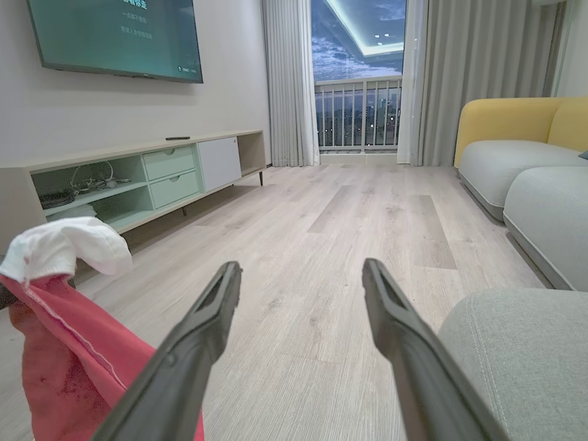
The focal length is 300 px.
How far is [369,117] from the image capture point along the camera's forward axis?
3705 mm

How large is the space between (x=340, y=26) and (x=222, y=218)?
2.865 metres

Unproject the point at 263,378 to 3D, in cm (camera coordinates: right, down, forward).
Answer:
(-7.6, 40.2, 77.1)

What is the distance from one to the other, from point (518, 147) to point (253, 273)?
1.785 m

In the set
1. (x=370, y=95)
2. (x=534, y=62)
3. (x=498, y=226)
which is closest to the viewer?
(x=498, y=226)

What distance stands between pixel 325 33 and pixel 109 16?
2683 mm

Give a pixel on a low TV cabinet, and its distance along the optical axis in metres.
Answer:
(121, 178), 1.545 metres

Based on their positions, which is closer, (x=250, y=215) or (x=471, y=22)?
(x=250, y=215)

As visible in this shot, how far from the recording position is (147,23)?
1780 millimetres

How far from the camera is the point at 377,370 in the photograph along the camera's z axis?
2.526ft

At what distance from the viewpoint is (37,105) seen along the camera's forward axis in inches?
52.59

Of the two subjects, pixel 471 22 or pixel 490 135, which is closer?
pixel 490 135

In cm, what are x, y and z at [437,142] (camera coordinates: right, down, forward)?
(157.7, -85.3, 331.0)

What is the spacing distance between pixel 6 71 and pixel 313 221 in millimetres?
1573

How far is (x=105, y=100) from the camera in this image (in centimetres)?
166.2

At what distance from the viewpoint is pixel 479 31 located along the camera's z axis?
2.891 meters

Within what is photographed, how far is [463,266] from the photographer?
1234 millimetres

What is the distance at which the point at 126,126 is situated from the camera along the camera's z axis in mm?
1806
